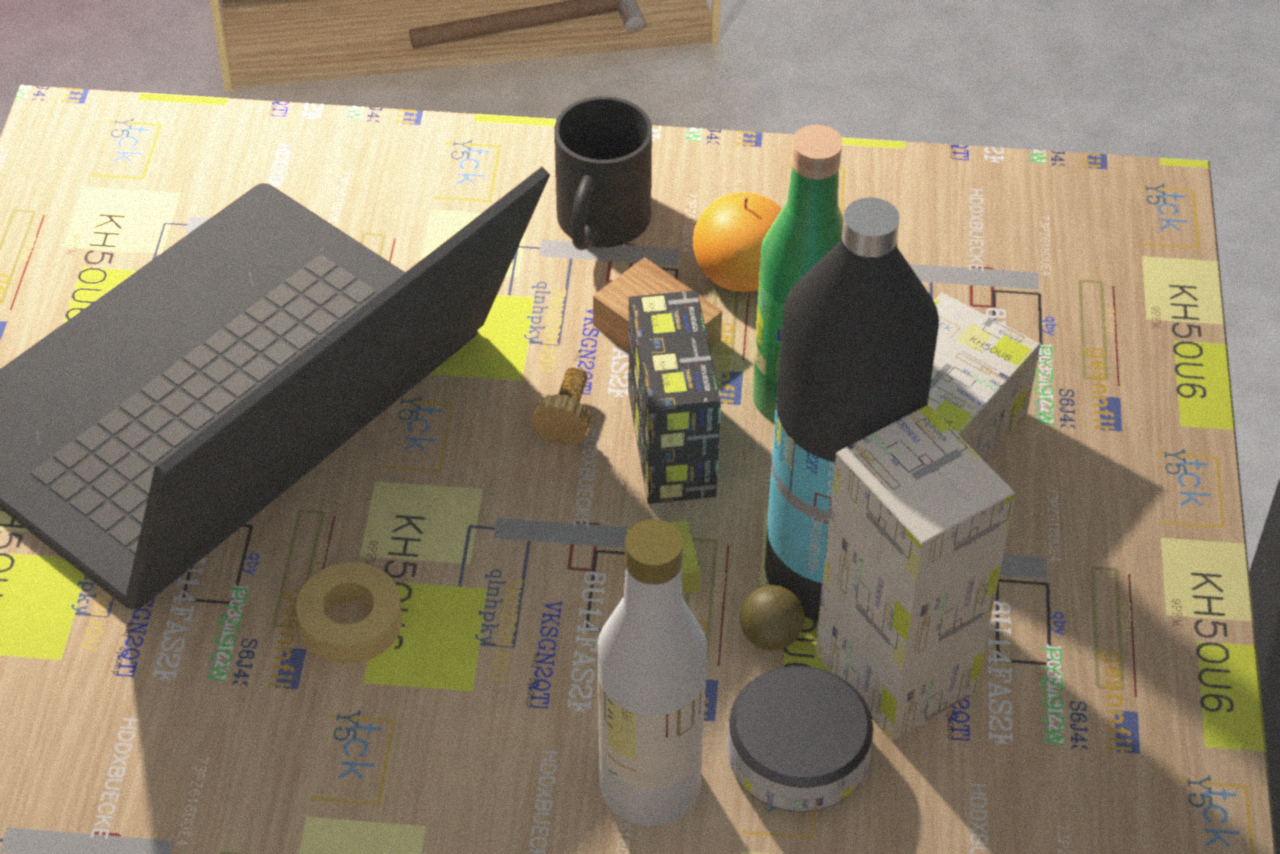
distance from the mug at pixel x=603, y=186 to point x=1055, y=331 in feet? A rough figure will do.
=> 1 ft
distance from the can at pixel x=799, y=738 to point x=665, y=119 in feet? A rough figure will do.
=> 6 ft
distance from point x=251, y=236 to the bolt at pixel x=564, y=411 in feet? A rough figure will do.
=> 1 ft
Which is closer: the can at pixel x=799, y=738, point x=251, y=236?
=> the can at pixel x=799, y=738
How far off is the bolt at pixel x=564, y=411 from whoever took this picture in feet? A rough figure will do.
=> 5 ft
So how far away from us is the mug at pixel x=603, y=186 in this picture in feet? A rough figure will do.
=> 5 ft
